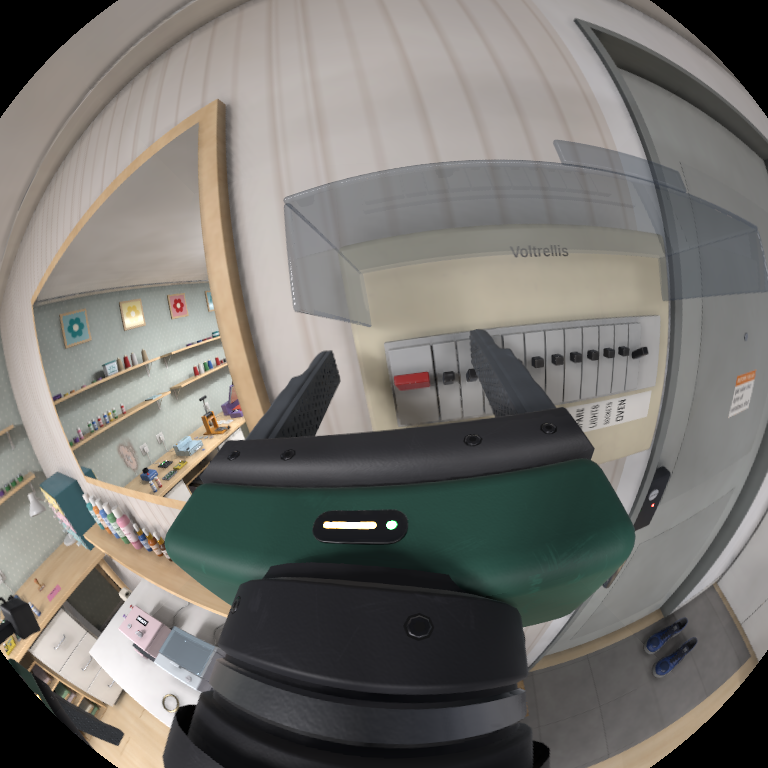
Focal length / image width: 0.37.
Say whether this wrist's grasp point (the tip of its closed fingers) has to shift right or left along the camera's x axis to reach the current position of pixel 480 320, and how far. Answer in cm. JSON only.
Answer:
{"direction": "right", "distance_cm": 6.2}

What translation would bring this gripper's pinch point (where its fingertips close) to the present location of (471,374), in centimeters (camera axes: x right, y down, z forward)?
(4.9, 1.2, 0.6)

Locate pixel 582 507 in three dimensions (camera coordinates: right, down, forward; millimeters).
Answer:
(38, 23, 41)

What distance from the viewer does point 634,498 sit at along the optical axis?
0.325 meters

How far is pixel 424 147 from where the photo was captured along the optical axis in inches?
8.61

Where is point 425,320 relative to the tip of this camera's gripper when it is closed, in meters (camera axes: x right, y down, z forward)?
(0.020, -0.030, 0.025)

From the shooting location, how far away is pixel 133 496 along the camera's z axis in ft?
1.478

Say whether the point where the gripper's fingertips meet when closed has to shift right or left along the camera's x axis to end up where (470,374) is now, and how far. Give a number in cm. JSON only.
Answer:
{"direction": "right", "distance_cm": 4.8}

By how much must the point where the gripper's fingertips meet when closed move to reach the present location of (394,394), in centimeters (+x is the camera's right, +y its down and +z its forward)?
(-0.4, 2.7, 4.1)

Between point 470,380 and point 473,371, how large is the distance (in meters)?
0.011

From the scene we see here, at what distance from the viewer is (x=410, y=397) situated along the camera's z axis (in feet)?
0.716

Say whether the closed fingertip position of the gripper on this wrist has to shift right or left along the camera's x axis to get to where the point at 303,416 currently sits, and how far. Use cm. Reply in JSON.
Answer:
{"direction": "left", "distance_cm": 5.1}

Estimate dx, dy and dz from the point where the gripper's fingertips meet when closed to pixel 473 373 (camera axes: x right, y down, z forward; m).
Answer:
(0.051, 0.011, 0.006)

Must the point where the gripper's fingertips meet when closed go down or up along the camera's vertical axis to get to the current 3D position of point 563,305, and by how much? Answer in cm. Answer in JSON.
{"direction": "up", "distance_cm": 4.5}

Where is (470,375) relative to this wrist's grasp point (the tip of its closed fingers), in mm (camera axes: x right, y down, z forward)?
(48, 12, 6)

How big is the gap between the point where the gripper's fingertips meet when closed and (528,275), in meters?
0.120

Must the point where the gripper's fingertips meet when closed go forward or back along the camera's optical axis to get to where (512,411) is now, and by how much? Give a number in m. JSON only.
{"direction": "back", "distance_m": 0.091}

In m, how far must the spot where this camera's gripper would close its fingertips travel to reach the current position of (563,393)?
0.142
